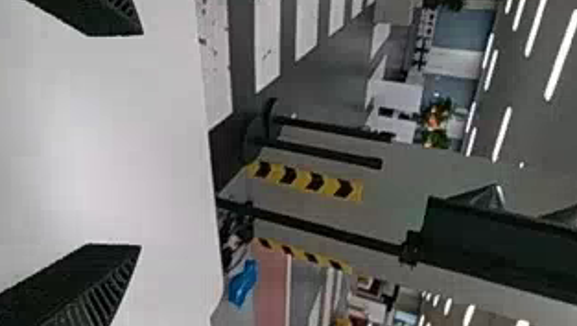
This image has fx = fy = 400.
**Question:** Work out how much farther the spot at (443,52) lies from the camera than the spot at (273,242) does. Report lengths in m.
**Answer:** 11.30 meters

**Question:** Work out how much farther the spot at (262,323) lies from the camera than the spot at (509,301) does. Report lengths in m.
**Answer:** 1.54 meters

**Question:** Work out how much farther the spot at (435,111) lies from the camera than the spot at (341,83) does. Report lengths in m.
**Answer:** 5.32 meters

